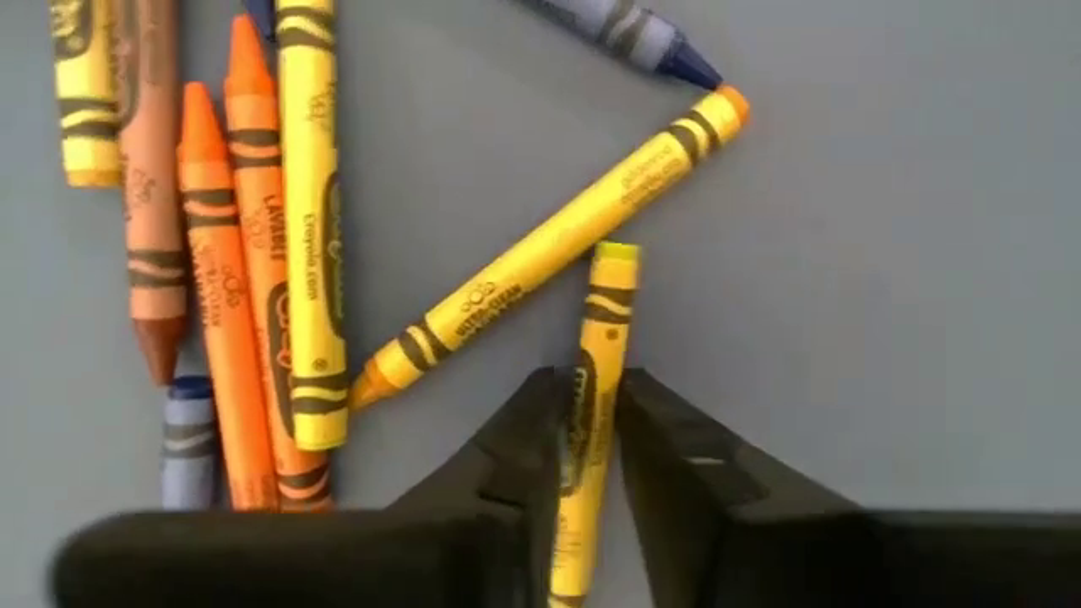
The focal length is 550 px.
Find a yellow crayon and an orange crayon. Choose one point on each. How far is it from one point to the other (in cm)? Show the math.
Yellow crayon: pixel (654, 168), depth ≈ 8.9 cm
Orange crayon: pixel (211, 211), depth ≈ 8.4 cm
Gap in the image plane ≈ 6.9 cm
Depth gap = 8.9 - 8.4 = 0.5 cm
Distance = sqrt(gap in the image plane^2 + depth gap^2) = sqrt(6.9^2 + 0.5^2) = 6.9 cm
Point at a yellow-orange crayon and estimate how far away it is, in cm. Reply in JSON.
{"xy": [92, 36], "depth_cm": 8.0}
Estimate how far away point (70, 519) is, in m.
0.09
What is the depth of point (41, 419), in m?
0.09
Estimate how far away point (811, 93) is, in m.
0.09
